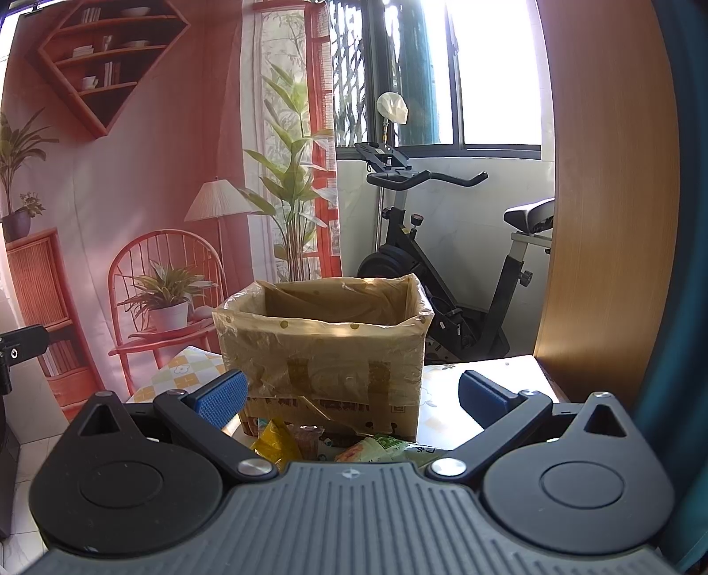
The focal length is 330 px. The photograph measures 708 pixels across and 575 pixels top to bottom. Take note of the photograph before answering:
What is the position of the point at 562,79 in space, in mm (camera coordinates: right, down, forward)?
(422, -420, 451)

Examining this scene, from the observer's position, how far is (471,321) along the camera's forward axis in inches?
47.78

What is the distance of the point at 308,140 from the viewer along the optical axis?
1.125m

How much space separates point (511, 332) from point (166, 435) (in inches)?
56.51

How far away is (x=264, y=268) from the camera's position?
3.796ft

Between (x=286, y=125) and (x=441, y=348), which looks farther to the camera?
(x=441, y=348)

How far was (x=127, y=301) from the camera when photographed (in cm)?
86.8

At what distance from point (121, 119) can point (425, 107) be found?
1.497 metres

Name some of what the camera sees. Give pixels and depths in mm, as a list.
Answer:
- brown box (323,354): 424 mm

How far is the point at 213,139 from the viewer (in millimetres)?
912

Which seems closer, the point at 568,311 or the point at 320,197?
the point at 568,311

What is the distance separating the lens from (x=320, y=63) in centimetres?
105.4

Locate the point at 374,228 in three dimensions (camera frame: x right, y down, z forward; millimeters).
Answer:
(137, -350, 1817)

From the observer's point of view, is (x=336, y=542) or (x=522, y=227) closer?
(x=336, y=542)

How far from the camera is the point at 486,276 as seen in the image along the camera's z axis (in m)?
1.388

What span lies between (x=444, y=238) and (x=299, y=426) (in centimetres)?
130.0

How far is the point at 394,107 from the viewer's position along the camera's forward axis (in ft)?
5.192

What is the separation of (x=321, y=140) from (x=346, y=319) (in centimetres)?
83.5
